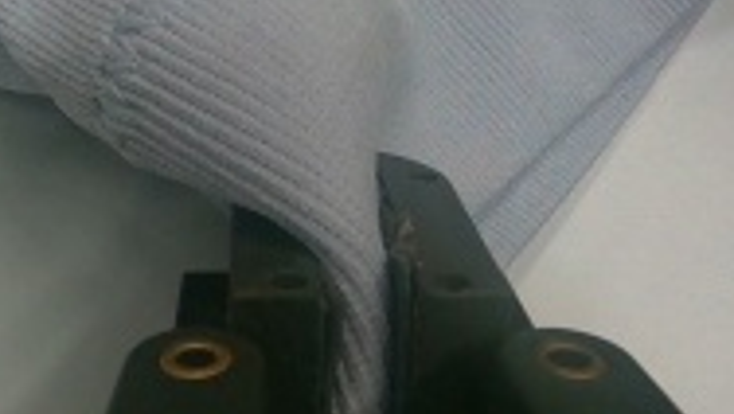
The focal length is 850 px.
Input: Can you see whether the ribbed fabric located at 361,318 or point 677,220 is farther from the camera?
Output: Point 677,220.
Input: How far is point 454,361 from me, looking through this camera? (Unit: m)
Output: 0.082 m.
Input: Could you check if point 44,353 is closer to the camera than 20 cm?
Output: Yes.
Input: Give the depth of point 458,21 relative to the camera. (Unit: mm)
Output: 151 mm.
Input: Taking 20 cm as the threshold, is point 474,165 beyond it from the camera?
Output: No.
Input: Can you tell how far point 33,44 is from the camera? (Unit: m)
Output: 0.093 m.
